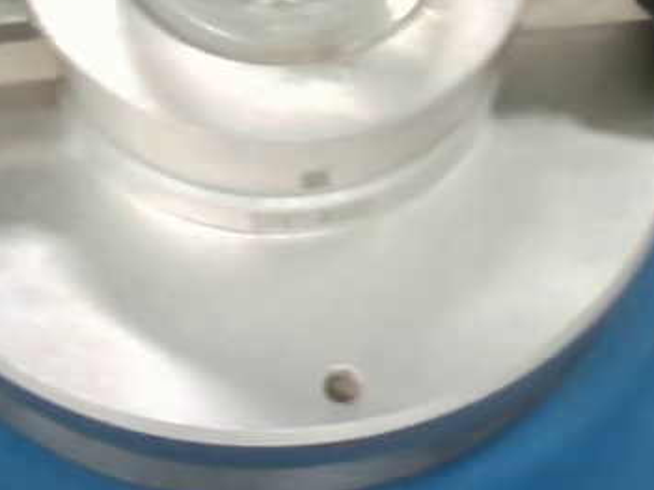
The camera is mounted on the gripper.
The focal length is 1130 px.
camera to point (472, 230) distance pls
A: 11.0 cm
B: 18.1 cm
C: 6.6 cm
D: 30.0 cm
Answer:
B
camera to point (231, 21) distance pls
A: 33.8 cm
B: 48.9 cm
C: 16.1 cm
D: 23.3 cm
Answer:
C
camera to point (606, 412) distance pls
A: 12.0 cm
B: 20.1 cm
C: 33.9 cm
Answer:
B
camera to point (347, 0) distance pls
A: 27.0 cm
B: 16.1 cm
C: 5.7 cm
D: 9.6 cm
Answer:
B
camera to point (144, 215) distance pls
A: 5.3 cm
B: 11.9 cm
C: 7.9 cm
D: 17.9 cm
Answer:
D
